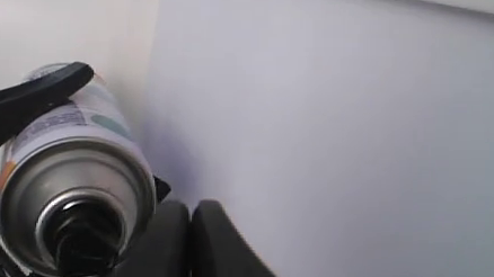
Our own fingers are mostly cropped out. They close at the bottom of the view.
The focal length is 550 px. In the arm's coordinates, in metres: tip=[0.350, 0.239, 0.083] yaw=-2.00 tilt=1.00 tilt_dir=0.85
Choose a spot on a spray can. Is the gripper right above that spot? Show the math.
Spray can: at (76, 184)
Where the gripper would land: (449, 208)
Offset right in the picture ~ -0.090 m
Offset up in the picture ~ 0.000 m
Picture right, in the arm's axes = (cos(yaw), sin(yaw)) = (cos(-2.00), sin(-2.00)) = (-0.416, -0.909)
Picture up, in the arm's axes = (-sin(yaw), cos(yaw)) = (0.909, -0.416)
Move = offset right * picture right + offset up * picture up = -0.090 * (-0.416, -0.909) + 0.000 * (0.909, -0.416) = (0.037, 0.082) m
New position = tip + move = (0.350, 0.239) + (0.037, 0.082) = (0.387, 0.321) m
Distance to move = sqrt(0.037**2 + 0.082**2) = 0.090 m
Lined up (within 0.02 m)? 0.090 >= 0.02, so no
